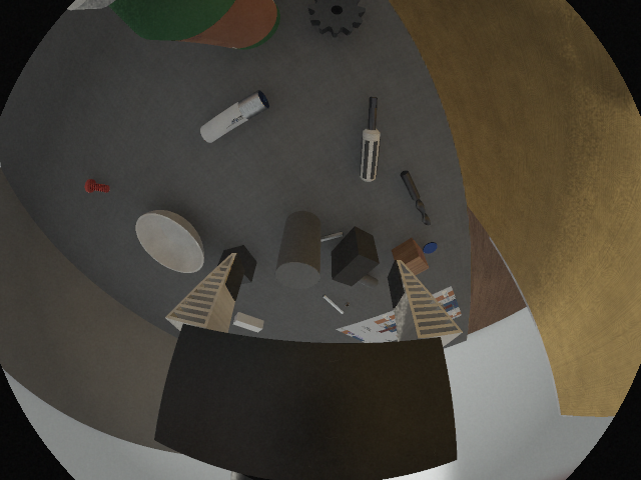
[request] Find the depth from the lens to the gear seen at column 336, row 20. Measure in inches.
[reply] Approximately 4.0 inches.
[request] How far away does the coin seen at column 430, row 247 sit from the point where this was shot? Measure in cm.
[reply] Approximately 29.7 centimetres.
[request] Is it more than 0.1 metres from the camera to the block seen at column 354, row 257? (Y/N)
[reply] Y.
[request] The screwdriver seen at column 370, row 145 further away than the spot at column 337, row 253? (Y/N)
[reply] N.
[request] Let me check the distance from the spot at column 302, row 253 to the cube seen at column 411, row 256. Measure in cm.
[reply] Approximately 15.3 centimetres.
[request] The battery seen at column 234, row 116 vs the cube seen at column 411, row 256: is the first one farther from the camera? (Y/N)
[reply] N.
